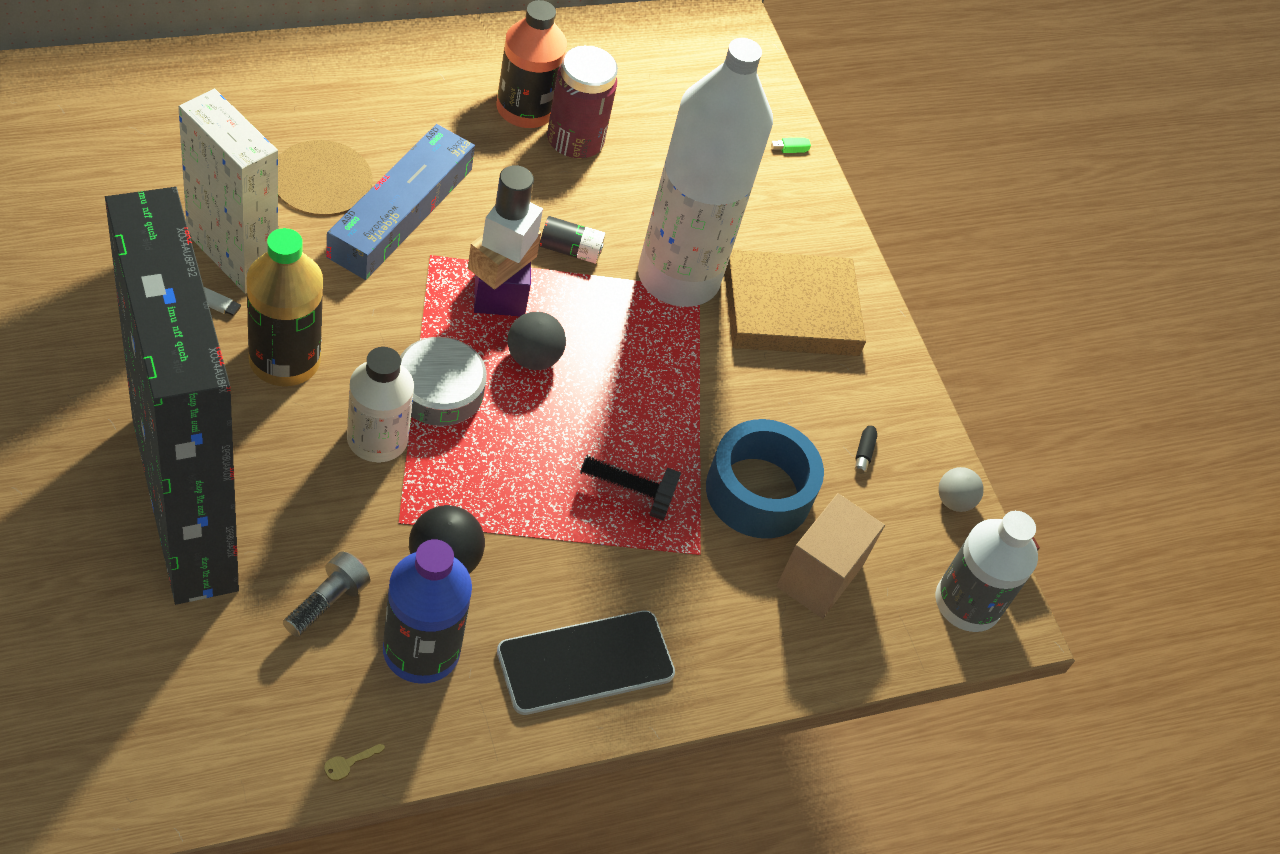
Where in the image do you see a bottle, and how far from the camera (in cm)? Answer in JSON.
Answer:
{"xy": [284, 311], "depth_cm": 151.5}

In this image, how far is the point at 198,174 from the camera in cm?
159.2

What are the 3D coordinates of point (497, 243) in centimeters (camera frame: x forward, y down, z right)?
(161.6, -17.4, -13.5)

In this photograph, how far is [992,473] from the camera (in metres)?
2.795

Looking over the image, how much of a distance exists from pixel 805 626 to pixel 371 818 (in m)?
0.425

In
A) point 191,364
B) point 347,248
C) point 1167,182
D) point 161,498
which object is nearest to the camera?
point 191,364

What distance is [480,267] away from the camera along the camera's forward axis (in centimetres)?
164.2

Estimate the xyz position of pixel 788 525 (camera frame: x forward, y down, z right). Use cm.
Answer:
(159.1, 9.2, 13.8)

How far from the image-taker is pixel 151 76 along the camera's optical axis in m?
1.801

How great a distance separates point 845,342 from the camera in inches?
67.94

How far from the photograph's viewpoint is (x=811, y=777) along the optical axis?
7.969ft

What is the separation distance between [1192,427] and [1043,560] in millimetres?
428

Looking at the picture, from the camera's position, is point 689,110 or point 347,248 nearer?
point 689,110

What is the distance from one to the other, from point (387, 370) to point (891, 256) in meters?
1.702

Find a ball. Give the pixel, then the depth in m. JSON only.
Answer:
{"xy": [451, 531], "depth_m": 1.470}

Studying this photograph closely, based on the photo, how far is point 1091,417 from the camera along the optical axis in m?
2.900

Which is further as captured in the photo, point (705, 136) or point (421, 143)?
point (421, 143)

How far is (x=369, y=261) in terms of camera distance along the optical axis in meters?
1.676

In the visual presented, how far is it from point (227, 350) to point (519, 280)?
28.6cm
